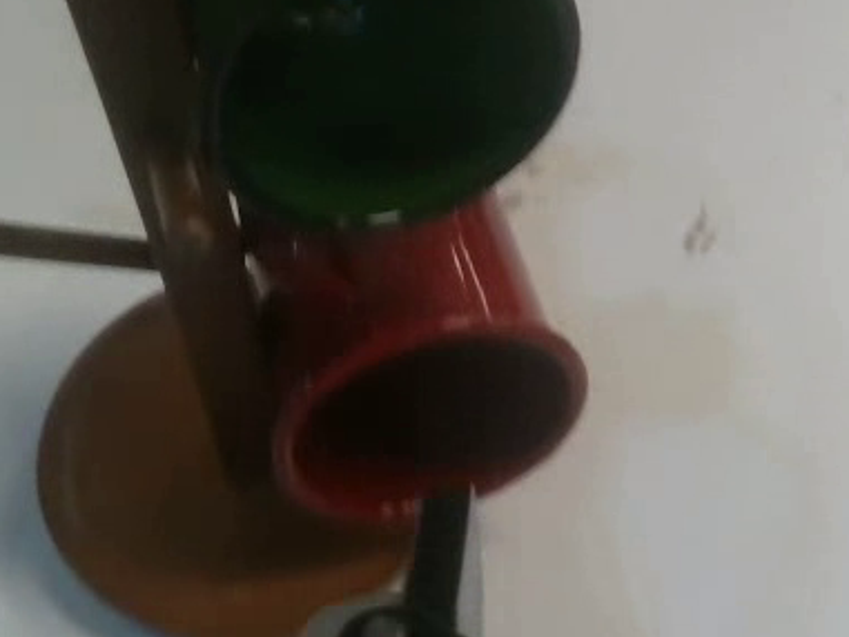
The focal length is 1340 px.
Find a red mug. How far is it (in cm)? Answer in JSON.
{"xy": [428, 379], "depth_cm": 46.3}
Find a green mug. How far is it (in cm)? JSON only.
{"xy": [391, 38], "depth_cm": 35.7}
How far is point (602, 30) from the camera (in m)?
0.63
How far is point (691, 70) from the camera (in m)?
0.62
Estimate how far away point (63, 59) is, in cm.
60.6
